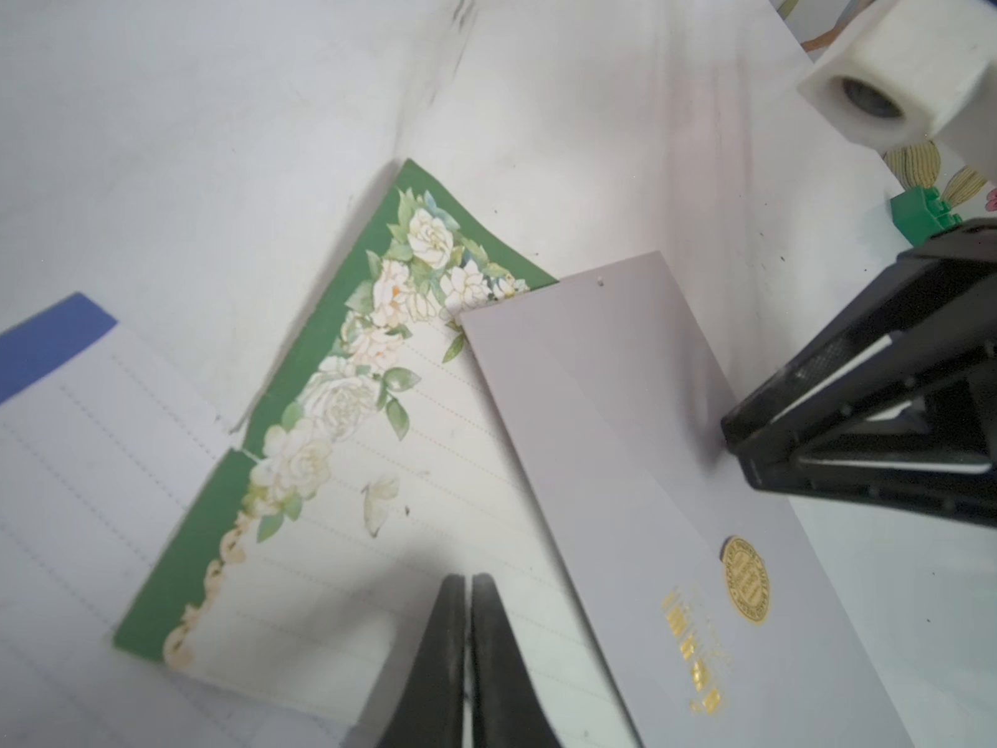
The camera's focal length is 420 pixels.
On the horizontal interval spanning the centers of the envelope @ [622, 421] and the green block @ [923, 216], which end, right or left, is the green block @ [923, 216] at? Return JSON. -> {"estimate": "right"}
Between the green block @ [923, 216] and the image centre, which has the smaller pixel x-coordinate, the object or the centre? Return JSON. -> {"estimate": "the centre"}
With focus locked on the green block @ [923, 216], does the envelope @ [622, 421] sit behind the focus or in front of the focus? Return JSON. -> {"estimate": "in front of the focus"}
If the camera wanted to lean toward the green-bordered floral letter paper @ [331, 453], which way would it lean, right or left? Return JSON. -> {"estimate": "left"}
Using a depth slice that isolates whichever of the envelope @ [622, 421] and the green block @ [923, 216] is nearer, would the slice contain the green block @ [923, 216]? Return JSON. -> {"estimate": "no"}
